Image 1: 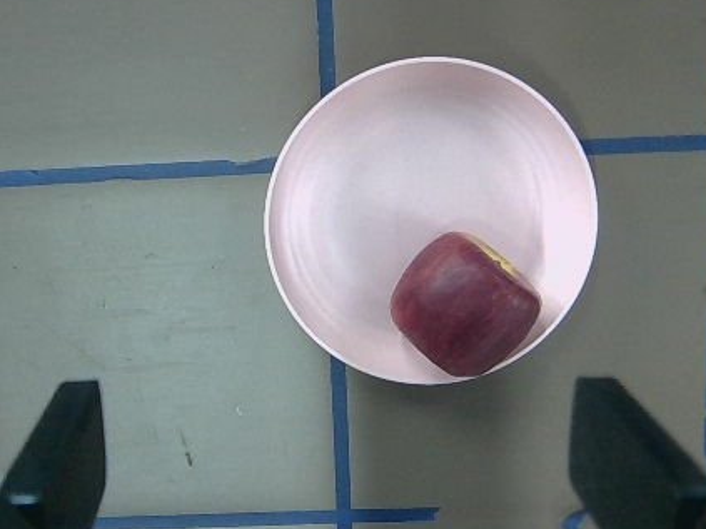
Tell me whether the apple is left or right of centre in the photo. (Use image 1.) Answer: right
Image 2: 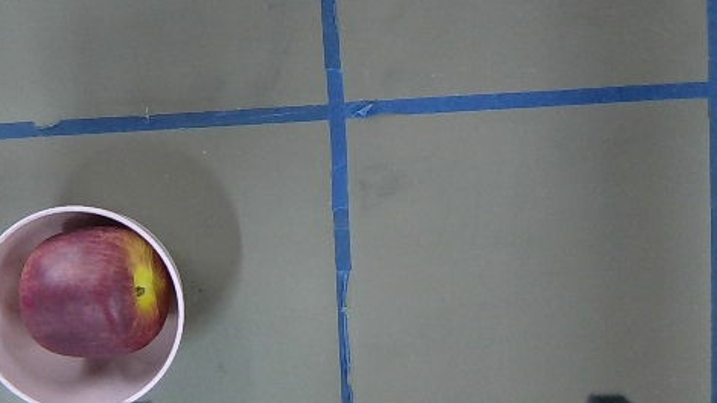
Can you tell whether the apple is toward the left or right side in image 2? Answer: left
